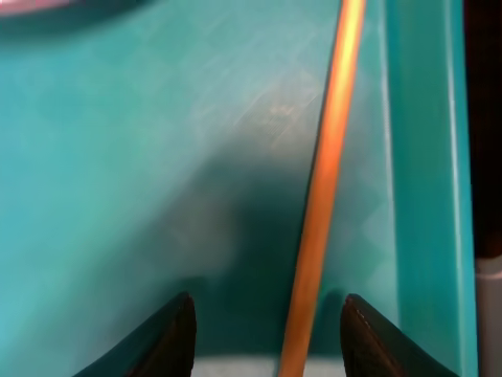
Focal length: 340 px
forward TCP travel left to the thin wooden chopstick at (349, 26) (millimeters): 42
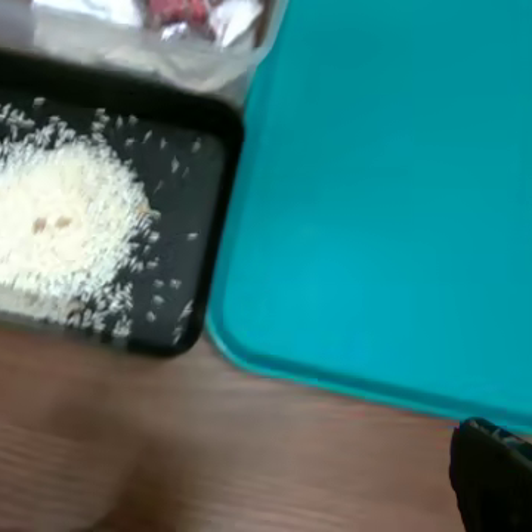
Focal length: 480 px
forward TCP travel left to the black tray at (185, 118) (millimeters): 309
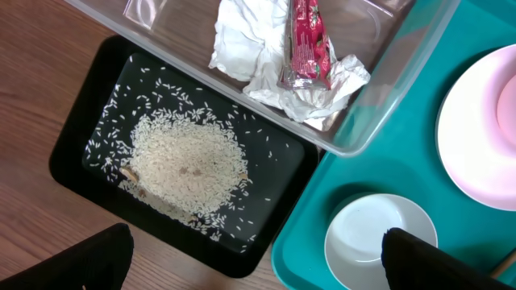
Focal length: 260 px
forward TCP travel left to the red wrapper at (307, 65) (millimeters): 195
